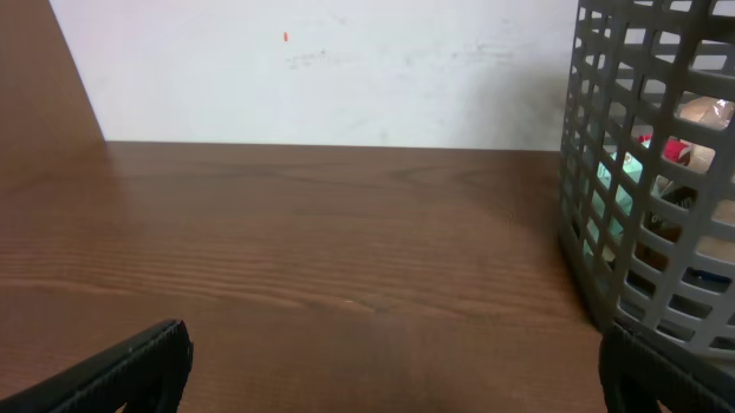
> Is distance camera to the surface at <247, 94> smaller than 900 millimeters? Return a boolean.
true
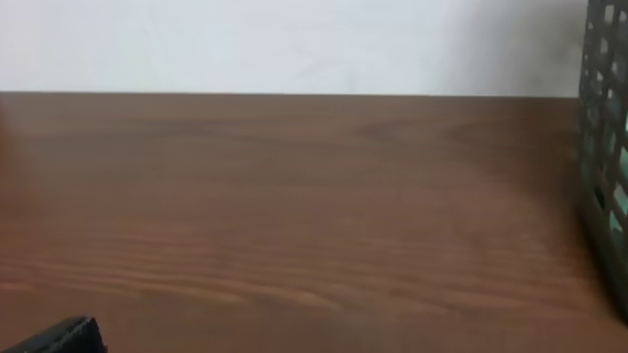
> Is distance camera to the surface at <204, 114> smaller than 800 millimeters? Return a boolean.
true
